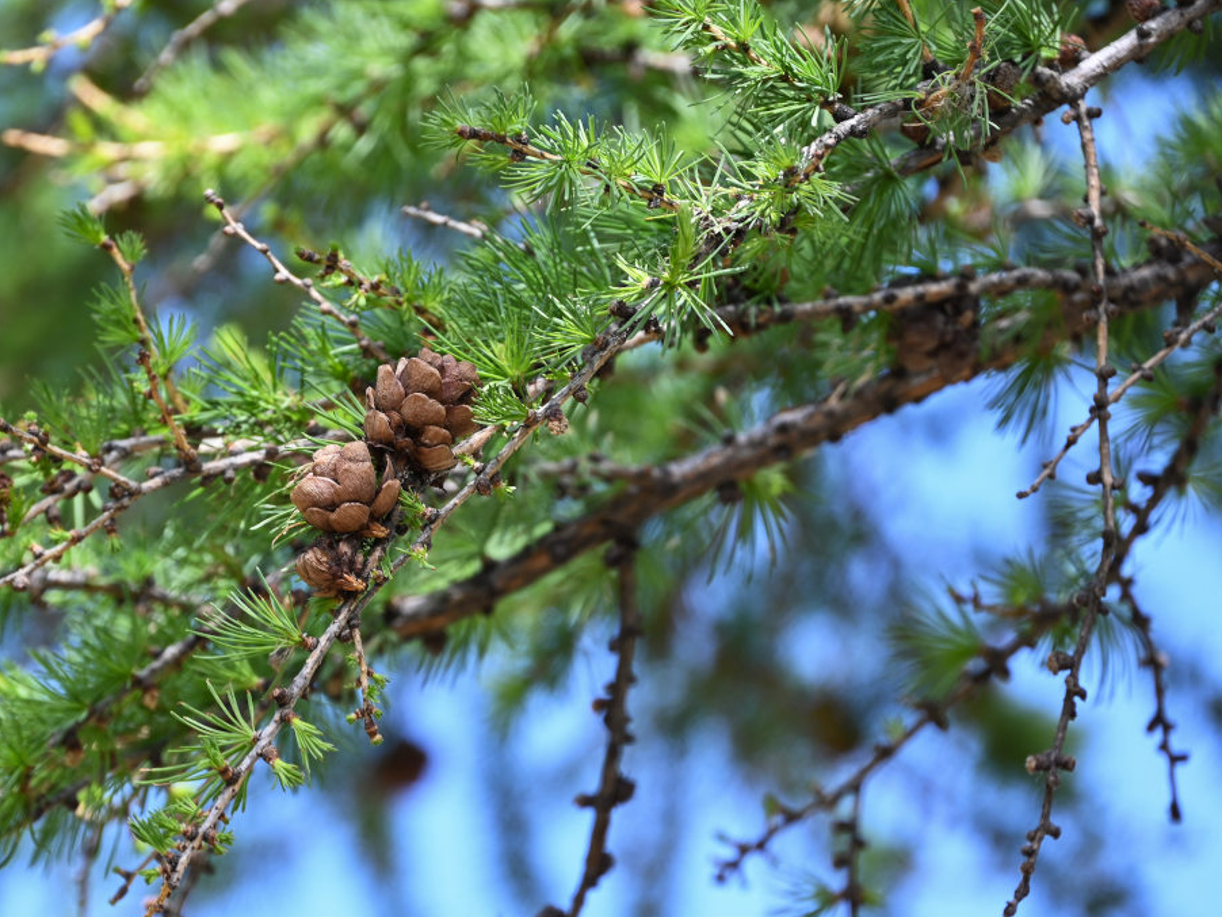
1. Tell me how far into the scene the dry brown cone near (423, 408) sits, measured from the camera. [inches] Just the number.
14.0
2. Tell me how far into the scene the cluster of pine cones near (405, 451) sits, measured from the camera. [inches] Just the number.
14.1
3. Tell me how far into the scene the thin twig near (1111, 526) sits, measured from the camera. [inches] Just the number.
13.9
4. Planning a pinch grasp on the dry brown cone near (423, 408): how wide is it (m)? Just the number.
0.021
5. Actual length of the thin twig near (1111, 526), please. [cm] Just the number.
15.5
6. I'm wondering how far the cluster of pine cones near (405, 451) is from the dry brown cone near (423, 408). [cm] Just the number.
0.9
